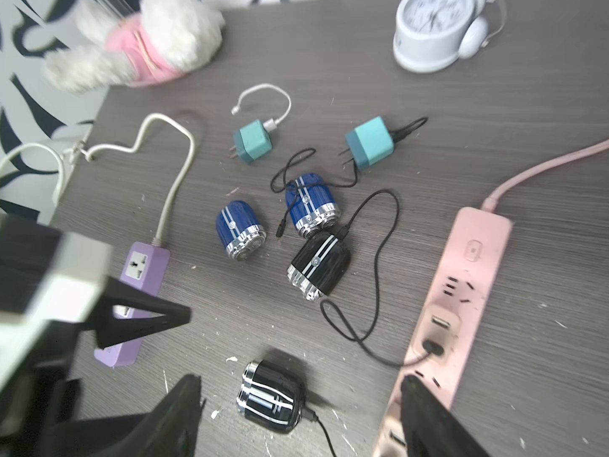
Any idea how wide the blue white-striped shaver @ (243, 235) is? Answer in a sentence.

The true width of the blue white-striped shaver @ (243, 235) is 5.3 centimeters.

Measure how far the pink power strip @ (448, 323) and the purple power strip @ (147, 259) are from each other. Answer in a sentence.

The distance separating the pink power strip @ (448, 323) and the purple power strip @ (147, 259) is roughly 39.1 centimeters.

